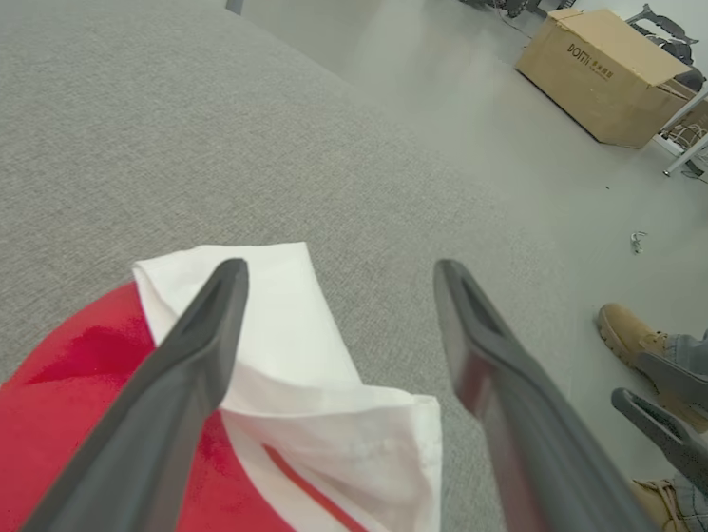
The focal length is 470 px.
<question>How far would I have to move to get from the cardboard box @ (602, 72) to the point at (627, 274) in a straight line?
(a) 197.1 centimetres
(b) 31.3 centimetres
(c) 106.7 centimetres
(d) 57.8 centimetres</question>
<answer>(c)</answer>
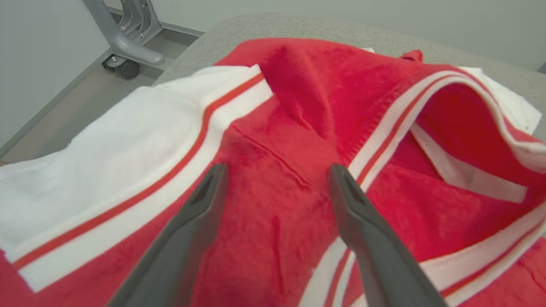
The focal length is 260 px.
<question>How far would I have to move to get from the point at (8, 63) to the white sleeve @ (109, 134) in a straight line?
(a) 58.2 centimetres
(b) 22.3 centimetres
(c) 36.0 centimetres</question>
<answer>(a)</answer>
